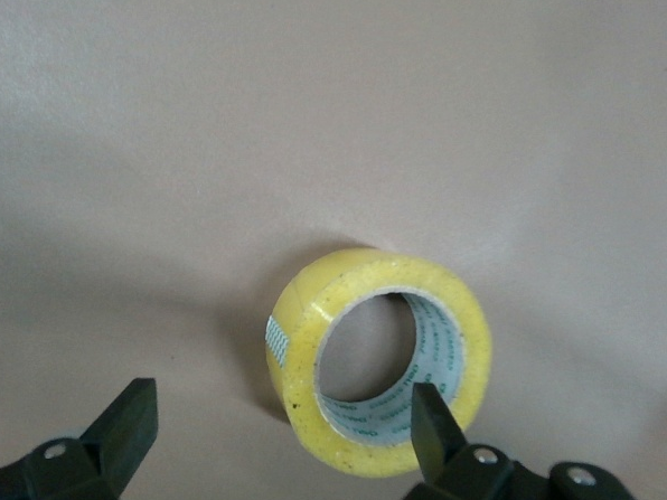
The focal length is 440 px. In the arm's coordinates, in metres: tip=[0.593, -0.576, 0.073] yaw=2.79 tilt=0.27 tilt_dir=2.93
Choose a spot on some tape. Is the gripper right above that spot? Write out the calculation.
Tape: pixel (320, 338)
Spot straight below the gripper: (256, 349)
Offset right in the image ~ 0.023 m
Offset up in the image ~ 0.017 m
Image right, in the arm's axes = (cos(yaw), sin(yaw)) = (cos(2.79), sin(2.79)) = (-0.939, 0.344)
Image up, in the arm's axes = (-sin(yaw), cos(yaw)) = (-0.344, -0.939)
Move = offset right * image right + offset up * image up = 0.023 * (-0.939, 0.344) + 0.017 * (-0.344, -0.939) = (-0.027, -0.008) m
New position = tip + move = (0.593, -0.576) + (-0.027, -0.008) = (0.566, -0.584) m
Length of the move = sqrt((-0.027)**2 + (-0.008)**2) = 0.028 m
Lined up (within 0.02 m)? 0.028 >= 0.02, so no
